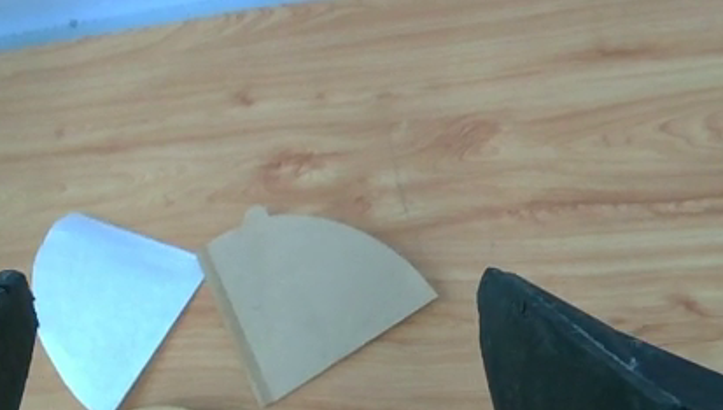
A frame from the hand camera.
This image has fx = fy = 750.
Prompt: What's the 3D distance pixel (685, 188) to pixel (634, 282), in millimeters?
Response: 66 millimeters.

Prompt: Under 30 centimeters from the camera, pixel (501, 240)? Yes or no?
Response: No.

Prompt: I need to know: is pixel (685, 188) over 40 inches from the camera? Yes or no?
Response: No.

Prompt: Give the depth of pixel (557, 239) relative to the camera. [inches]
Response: 17.7 inches.

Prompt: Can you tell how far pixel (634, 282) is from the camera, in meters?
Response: 0.430 meters.

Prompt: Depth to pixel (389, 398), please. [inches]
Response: 16.5 inches.

